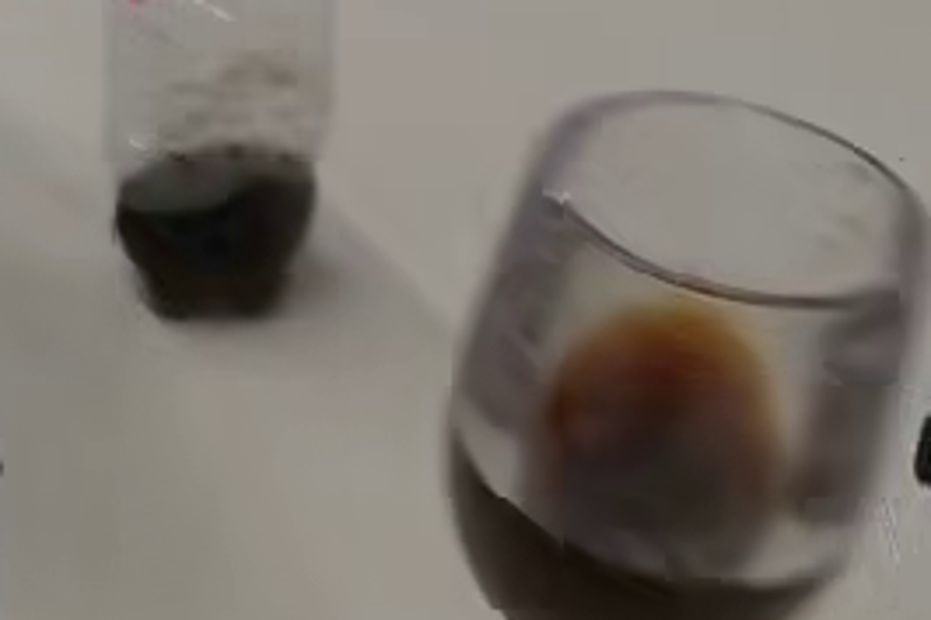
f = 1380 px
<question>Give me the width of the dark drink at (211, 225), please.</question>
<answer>60 mm</answer>
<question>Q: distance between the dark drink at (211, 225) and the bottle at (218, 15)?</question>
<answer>66 mm</answer>
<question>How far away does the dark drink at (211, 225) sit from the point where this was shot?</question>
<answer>425 mm</answer>
